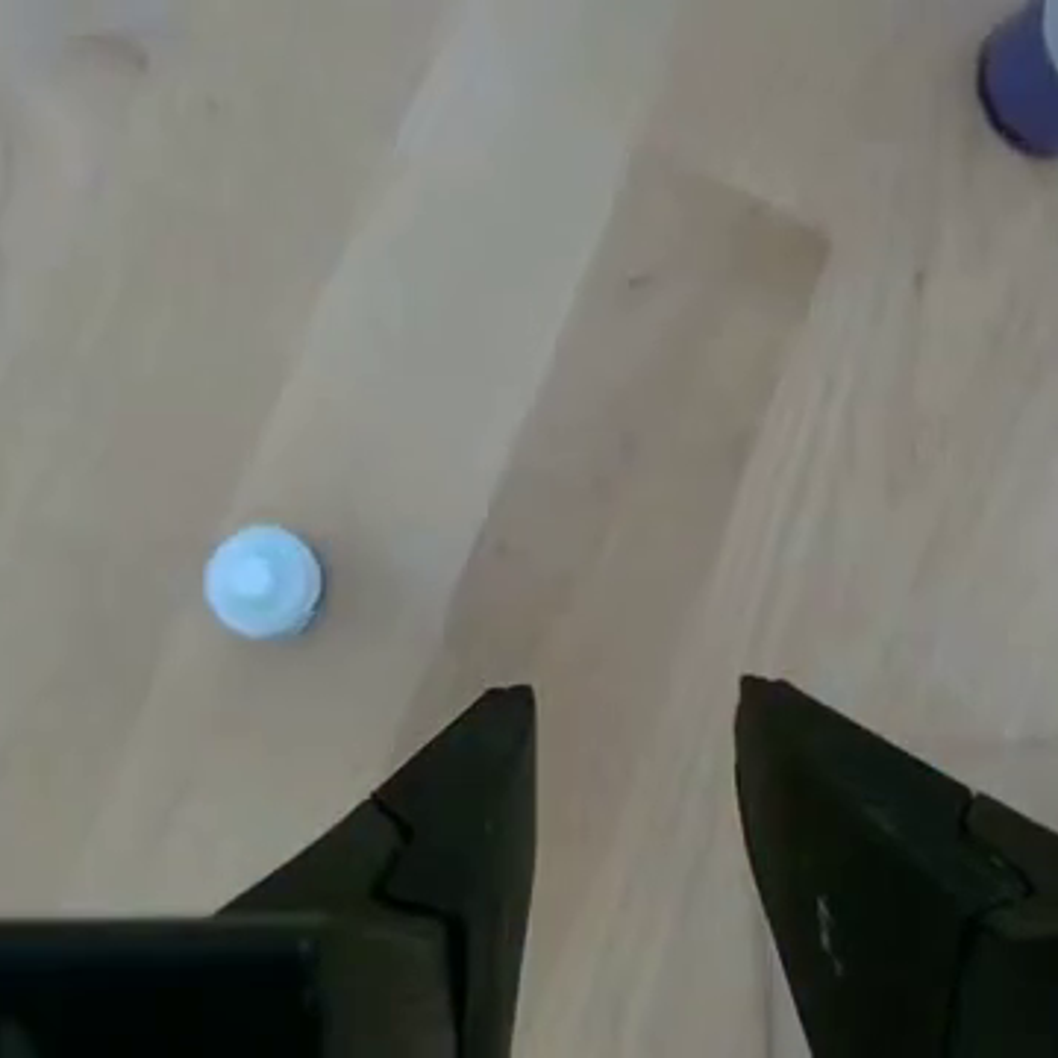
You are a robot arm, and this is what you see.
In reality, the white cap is 18 mm wide.
